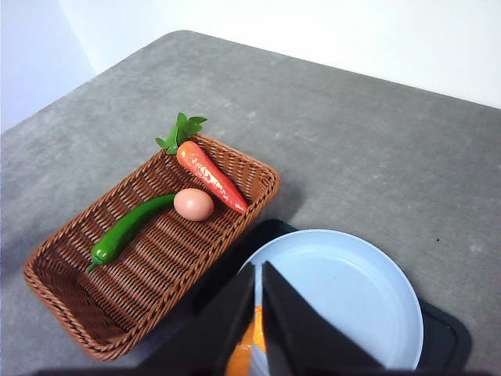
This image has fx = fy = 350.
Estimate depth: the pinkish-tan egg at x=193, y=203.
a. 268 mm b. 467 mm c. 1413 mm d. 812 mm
b.
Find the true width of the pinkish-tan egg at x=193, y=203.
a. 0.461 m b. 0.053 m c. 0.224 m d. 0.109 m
b.
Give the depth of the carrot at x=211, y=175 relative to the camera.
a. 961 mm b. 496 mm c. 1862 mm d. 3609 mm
b.
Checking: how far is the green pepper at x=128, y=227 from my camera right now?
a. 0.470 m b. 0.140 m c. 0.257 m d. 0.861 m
a.
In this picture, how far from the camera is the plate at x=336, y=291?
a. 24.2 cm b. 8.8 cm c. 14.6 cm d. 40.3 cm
d.
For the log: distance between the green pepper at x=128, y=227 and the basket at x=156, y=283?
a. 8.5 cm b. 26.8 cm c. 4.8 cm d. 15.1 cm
a.
